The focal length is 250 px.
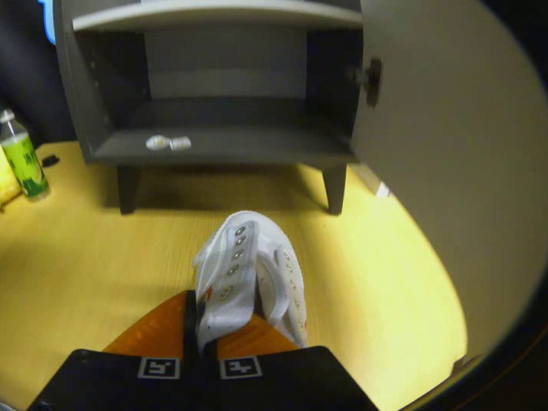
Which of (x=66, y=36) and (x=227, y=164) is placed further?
(x=227, y=164)

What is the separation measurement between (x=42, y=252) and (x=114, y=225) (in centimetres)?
11.8

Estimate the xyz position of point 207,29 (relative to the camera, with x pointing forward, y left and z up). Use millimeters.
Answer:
(353, 97, 383)

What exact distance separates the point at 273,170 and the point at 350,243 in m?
0.205

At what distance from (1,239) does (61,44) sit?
0.343 m

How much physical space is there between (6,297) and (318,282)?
0.387 metres

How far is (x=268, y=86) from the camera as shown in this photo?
0.467 metres

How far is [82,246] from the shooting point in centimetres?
25.2

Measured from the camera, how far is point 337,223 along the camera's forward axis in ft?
1.184

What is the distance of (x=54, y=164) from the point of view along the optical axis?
1.255 feet

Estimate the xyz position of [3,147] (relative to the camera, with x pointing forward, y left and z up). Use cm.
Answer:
(20.5, 41.0, 10.0)

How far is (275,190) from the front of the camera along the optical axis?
0.402 meters

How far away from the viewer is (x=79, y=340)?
16.0cm

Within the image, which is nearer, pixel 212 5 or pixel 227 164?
pixel 212 5

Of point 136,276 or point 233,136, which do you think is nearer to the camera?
point 136,276

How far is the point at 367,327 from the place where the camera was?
0.235m

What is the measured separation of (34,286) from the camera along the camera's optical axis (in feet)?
0.596

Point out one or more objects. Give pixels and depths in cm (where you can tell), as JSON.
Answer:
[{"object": "grey shoe cabinet", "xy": [212, 79], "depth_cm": 43.3}, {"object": "yellow wooden floor", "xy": [51, 285], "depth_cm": 19.4}, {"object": "white shoe", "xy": [252, 270]}, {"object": "green drink bottle", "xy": [22, 159], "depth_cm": 23.9}]
